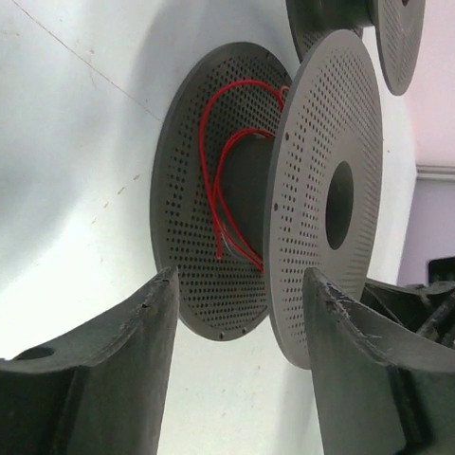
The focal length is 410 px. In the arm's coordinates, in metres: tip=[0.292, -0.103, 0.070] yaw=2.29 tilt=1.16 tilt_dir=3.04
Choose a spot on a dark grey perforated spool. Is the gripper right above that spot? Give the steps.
Dark grey perforated spool: pixel (224, 305)
Spot straight below the gripper: (113, 255)
Error right in the picture ≈ 0.082 m
Error up in the picture ≈ -0.052 m
Picture right, in the arm's axes = (cos(yaw), sin(yaw)) = (cos(2.29), sin(2.29)) = (-0.659, 0.752)
Picture up, in the arm's axes = (-sin(yaw), cos(yaw)) = (-0.752, -0.659)
Move = error right * picture right + error up * picture up = 0.082 * (-0.659, 0.752) + (-0.052) * (-0.752, -0.659) = (-0.015, 0.096) m
Target = tip + move = (0.292, -0.103) + (-0.015, 0.096) = (0.277, -0.007) m
Distance to move = sqrt((-0.015)^2 + 0.096^2) = 0.097 m
Lined up (within 0.02 m)? 0.097 >= 0.02, so no
